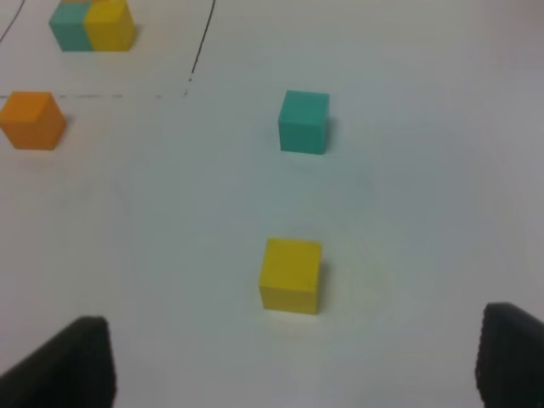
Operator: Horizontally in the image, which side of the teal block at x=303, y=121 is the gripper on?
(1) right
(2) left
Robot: (2)
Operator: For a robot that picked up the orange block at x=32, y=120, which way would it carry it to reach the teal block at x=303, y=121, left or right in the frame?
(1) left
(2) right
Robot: (2)
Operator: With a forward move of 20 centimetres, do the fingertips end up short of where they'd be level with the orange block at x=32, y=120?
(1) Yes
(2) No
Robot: (1)
